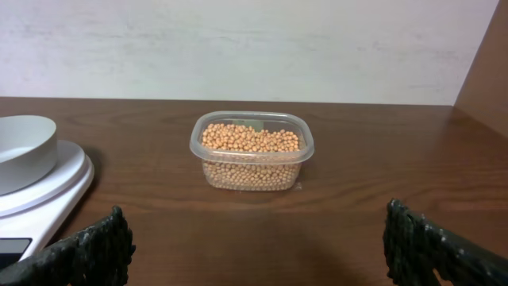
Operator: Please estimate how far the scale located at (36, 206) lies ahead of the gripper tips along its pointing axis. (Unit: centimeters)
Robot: 15.6 centimetres
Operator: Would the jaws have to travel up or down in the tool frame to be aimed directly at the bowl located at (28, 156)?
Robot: down
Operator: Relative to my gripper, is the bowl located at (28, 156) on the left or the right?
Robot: left
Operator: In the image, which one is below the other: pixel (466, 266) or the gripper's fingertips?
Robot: pixel (466, 266)
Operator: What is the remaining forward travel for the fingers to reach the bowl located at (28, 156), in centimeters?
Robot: 16.7 centimetres
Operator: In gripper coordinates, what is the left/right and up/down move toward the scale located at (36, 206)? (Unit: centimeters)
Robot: left 24.3 centimetres and down 11.5 centimetres
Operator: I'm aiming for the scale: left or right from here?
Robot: left
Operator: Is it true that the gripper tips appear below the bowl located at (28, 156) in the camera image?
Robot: yes
